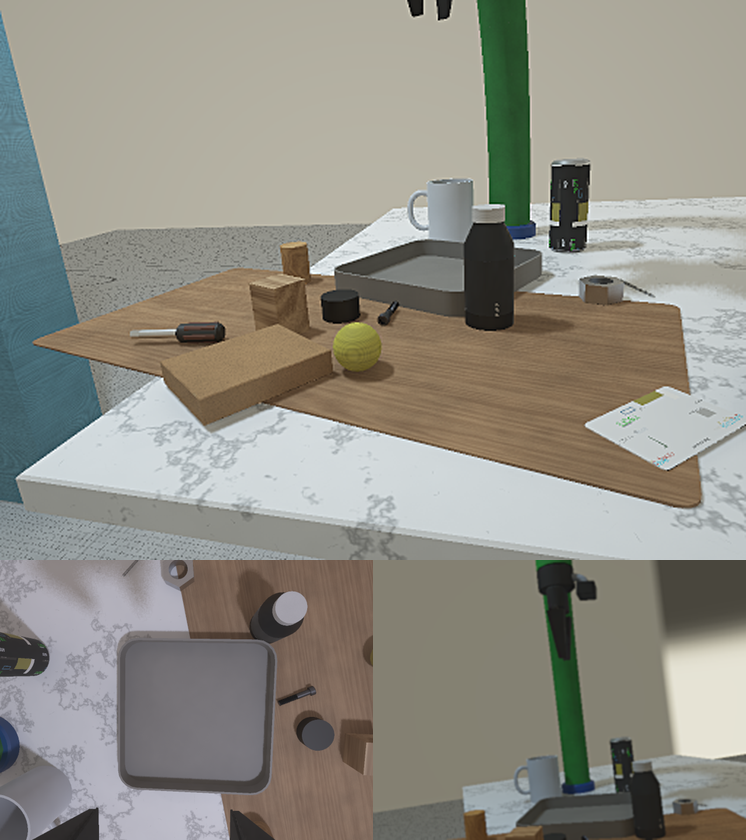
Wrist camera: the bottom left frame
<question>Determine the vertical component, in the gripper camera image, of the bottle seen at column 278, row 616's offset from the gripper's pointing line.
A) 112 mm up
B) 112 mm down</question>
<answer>A</answer>
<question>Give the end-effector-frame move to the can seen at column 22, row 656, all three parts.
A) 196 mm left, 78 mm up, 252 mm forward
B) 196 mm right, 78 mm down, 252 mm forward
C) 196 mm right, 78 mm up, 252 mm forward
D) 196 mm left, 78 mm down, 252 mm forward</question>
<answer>A</answer>
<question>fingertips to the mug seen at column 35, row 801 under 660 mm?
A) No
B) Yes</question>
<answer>B</answer>
